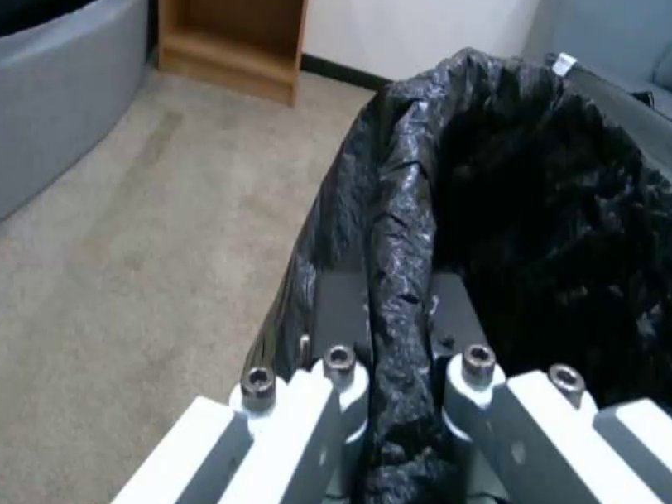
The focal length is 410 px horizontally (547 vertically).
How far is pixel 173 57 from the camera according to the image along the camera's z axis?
118.1cm

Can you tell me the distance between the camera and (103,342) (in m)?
0.54

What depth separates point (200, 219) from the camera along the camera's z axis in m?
0.77

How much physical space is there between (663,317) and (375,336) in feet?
0.61

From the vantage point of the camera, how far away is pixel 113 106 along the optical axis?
2.937 feet

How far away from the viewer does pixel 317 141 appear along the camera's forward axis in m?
1.14

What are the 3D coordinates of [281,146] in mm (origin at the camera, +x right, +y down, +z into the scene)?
(-140, -208, 1063)

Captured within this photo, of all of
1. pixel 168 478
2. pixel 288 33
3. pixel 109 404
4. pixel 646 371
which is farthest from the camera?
pixel 288 33

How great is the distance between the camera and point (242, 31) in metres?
1.41

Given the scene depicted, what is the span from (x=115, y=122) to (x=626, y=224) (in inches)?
38.63

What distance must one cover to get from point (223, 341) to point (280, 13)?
1.09 metres

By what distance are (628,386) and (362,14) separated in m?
1.42

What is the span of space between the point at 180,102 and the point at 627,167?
1.08 meters

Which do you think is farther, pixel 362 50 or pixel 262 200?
pixel 362 50

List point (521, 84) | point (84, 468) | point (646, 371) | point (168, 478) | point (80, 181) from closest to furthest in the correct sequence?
point (168, 478) < point (521, 84) < point (646, 371) < point (84, 468) < point (80, 181)

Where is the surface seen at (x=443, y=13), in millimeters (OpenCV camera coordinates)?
(389, -646, 1458)

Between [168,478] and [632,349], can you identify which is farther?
[632,349]

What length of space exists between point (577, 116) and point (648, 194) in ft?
0.17

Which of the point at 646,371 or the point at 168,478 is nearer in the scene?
the point at 168,478

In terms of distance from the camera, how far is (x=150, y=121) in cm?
97.2

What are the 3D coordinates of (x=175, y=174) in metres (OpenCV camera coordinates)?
(-0.334, -0.121, 0.847)

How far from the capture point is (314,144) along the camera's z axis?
1122mm

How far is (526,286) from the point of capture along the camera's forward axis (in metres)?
0.22
